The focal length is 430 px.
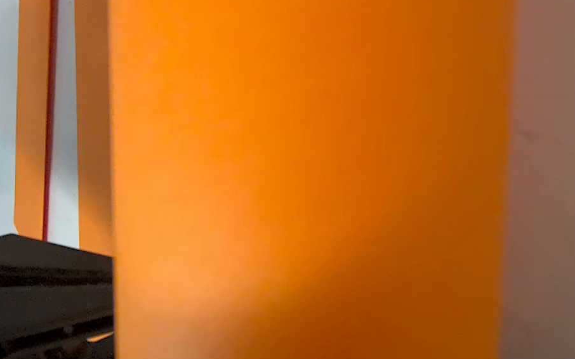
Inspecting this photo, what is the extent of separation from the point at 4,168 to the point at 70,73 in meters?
0.217

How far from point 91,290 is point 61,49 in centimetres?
19.9

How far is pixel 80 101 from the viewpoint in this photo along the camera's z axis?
0.847ft

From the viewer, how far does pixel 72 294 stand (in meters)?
0.138

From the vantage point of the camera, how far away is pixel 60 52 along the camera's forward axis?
11.08 inches

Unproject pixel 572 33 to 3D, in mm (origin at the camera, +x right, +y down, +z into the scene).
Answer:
(52, -25, 76)

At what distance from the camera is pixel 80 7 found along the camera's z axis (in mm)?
249

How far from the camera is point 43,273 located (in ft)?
0.473

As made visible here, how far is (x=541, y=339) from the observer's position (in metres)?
0.087

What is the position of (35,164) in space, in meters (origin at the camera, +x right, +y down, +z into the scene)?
(-0.196, -0.012, 0.335)

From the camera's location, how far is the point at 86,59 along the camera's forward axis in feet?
0.805

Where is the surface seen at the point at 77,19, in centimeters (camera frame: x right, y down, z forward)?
(-12.7, -9.1, 25.4)

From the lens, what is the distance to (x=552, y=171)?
0.269 ft

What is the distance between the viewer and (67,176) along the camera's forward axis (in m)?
0.285
